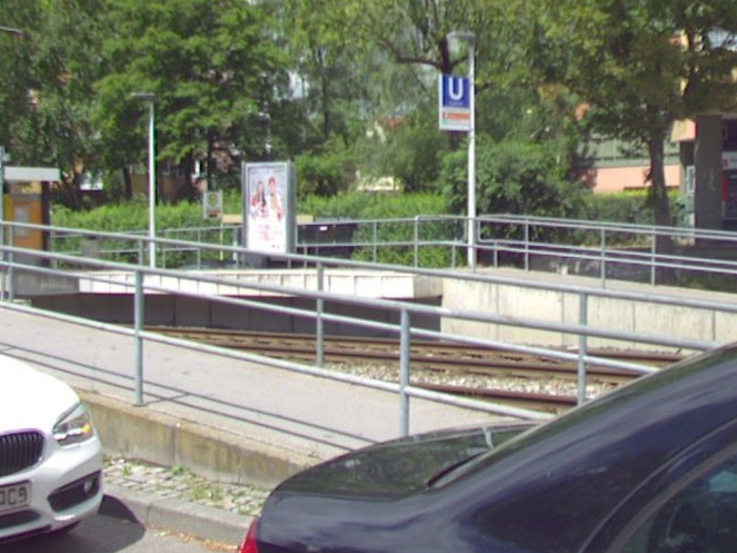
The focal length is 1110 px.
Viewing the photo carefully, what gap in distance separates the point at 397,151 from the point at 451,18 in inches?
420

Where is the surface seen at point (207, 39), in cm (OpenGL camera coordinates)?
(-751, 1074, -5160)

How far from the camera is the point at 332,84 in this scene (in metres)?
64.8

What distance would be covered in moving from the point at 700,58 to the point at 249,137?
100 feet

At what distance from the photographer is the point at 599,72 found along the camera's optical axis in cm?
2422

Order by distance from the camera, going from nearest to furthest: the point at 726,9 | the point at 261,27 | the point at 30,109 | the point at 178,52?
the point at 726,9, the point at 178,52, the point at 261,27, the point at 30,109

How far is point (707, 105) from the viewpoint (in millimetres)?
24643

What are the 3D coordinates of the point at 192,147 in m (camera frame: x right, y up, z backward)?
(-7.84, 5.60, -49.61)

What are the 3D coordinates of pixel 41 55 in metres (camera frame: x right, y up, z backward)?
(-14.93, 9.86, -50.87)

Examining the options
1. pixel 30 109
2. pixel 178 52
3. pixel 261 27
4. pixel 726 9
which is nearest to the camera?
pixel 726 9

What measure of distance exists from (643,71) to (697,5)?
1947mm

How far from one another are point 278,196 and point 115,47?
33.2 meters

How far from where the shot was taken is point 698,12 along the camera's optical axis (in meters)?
23.8

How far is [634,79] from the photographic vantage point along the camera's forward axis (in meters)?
24.4

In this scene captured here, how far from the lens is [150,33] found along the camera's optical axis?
49.1m

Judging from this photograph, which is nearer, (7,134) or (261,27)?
(261,27)

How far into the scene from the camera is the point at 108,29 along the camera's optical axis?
181 feet

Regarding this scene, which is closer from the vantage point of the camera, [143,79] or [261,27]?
[143,79]

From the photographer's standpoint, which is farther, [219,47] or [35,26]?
[35,26]

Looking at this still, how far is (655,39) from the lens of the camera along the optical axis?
2386cm

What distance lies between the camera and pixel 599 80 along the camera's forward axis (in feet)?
81.3

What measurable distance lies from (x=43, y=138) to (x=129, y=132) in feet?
19.4

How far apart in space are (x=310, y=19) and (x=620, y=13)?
16.4 metres
